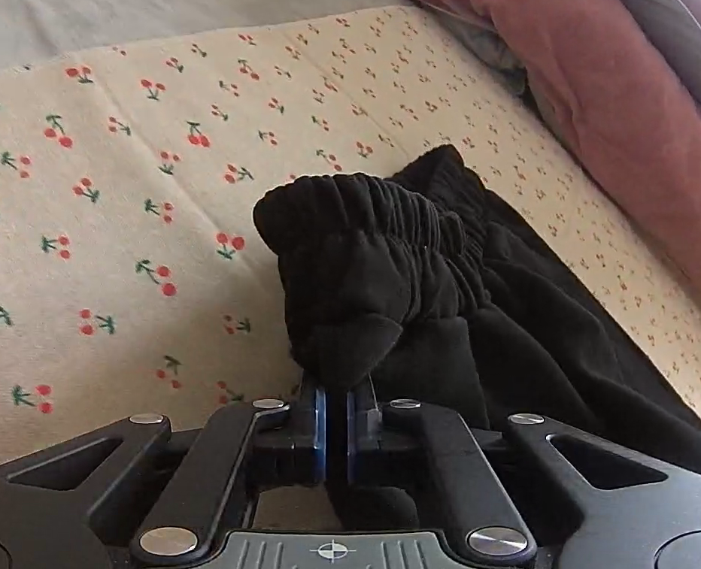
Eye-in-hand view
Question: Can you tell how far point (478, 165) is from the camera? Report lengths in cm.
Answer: I'd estimate 46.1cm.

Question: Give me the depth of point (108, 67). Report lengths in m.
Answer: Around 0.245m.

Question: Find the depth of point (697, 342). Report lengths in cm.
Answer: Roughly 57.4cm from the viewpoint.

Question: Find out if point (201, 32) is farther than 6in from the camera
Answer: yes

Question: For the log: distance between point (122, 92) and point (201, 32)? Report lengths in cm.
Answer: ~9.9cm

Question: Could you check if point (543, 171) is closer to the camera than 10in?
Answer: no

